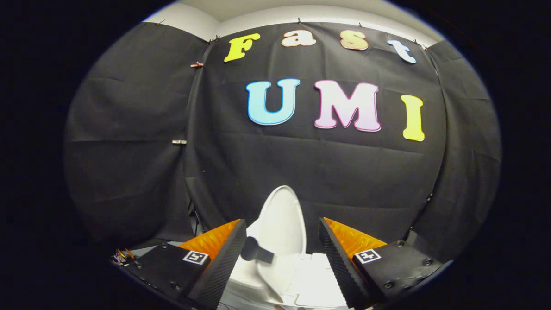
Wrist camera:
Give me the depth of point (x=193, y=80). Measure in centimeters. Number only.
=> 98.6
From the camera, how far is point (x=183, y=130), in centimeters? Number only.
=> 98.7
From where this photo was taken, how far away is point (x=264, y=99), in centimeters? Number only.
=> 80.8
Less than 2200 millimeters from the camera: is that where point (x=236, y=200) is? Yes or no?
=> yes
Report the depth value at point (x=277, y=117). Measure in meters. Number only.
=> 0.785
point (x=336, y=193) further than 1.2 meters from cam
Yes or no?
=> no
